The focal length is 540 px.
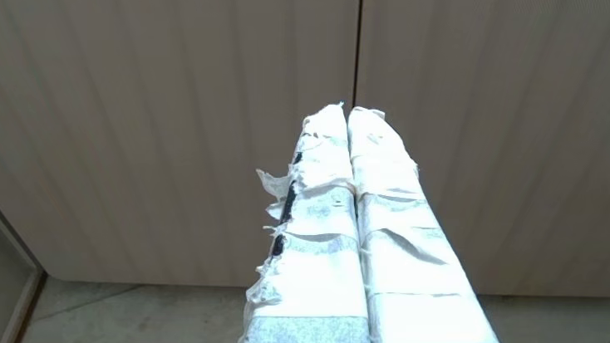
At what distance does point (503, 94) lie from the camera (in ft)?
1.615

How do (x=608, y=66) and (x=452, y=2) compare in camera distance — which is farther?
(x=608, y=66)

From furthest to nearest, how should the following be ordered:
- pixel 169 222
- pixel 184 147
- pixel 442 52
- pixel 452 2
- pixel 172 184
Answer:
pixel 169 222 > pixel 172 184 > pixel 184 147 > pixel 442 52 > pixel 452 2

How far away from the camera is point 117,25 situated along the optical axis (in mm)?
449

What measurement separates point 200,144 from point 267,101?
0.096 metres

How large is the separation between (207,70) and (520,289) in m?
0.551

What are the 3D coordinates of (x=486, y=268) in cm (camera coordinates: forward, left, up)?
(73.3, -24.3, -13.0)

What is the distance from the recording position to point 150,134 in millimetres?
553

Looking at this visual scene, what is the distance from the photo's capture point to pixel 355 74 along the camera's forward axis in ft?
1.583

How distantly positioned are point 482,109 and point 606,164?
164 millimetres

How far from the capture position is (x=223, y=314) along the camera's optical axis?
0.831 meters

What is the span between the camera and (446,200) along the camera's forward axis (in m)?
0.620

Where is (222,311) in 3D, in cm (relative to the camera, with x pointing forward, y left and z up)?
(83.5, 12.6, -21.3)

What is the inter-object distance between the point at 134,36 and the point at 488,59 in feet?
0.988

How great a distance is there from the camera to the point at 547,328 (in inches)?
31.83

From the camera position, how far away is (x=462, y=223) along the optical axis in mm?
655

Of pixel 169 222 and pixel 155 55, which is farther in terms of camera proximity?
pixel 169 222

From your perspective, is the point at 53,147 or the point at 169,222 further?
the point at 169,222

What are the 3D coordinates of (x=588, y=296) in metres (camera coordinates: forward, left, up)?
(0.781, -0.405, -0.179)

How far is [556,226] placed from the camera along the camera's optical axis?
25.55 inches

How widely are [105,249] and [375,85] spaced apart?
0.453 metres

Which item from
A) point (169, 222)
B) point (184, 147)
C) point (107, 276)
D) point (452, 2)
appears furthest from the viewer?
point (107, 276)

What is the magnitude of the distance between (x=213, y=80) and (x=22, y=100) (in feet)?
0.633
